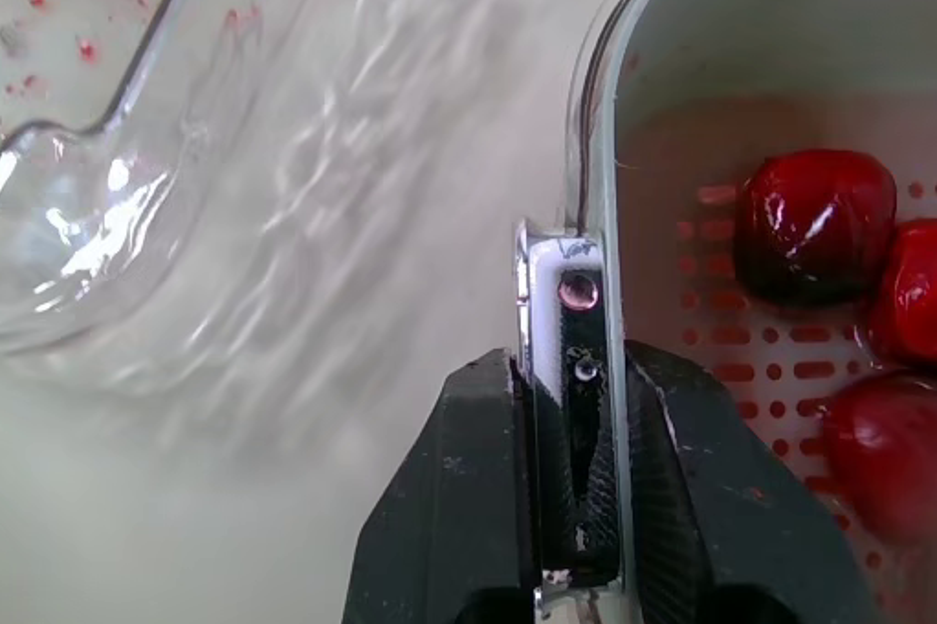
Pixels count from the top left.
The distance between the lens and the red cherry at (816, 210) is 137 mm.
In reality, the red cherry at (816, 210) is 30 mm wide.
